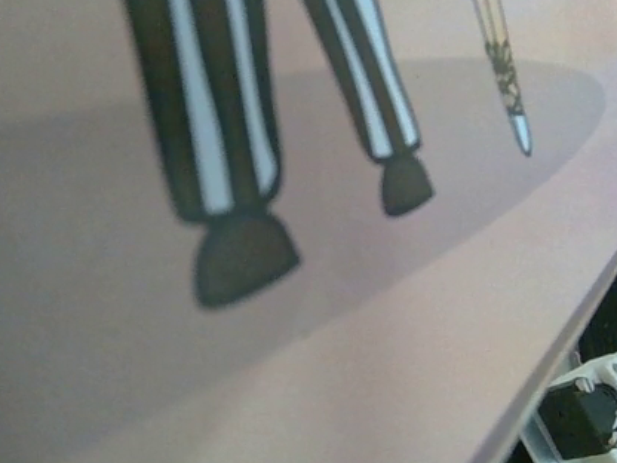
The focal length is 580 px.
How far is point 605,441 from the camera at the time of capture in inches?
6.99

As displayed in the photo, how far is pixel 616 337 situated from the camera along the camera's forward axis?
45.9cm

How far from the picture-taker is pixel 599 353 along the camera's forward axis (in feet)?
1.53

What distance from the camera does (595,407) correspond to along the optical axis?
18.1 centimetres

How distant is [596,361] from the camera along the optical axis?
0.662 ft

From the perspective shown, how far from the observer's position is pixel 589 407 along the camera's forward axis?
0.18m

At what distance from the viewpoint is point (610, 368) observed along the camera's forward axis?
0.19 m
